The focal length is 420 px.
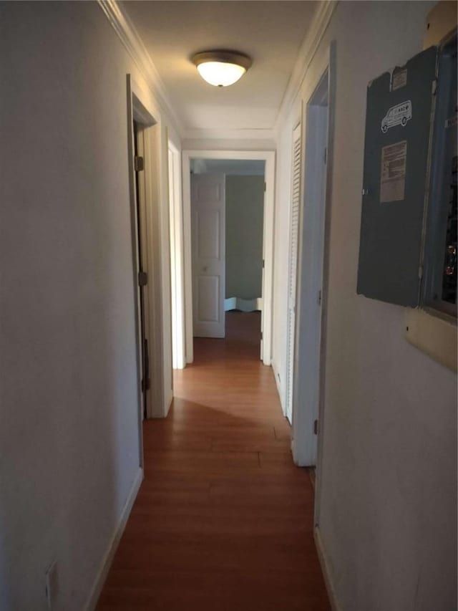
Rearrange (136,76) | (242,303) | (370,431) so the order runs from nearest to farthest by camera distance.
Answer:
(370,431) → (136,76) → (242,303)

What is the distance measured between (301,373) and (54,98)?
180 cm

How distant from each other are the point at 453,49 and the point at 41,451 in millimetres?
1347

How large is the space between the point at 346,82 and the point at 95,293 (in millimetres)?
1183

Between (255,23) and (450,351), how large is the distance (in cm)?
179

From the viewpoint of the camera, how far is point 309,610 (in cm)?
160

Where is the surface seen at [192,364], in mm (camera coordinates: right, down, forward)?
(-387, 628, 4473)

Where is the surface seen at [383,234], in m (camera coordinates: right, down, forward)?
(0.37, -0.17, 1.01)

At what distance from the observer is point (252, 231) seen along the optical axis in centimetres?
722

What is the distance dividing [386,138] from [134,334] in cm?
164

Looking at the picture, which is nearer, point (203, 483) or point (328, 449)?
point (328, 449)

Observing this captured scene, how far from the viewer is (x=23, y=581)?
1089 millimetres

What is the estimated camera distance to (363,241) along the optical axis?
1144mm

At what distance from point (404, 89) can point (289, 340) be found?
7.76 ft

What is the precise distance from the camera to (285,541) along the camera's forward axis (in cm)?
196

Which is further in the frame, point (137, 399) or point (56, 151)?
point (137, 399)

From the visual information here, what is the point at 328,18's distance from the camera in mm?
1655

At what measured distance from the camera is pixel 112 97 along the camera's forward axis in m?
1.83

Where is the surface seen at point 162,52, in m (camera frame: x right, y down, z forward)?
(-0.36, -1.35, 2.23)

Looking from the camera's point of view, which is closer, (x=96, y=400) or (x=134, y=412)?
(x=96, y=400)

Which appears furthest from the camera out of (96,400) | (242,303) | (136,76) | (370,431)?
(242,303)

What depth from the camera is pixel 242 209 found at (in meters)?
7.20

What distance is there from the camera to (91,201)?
5.14ft
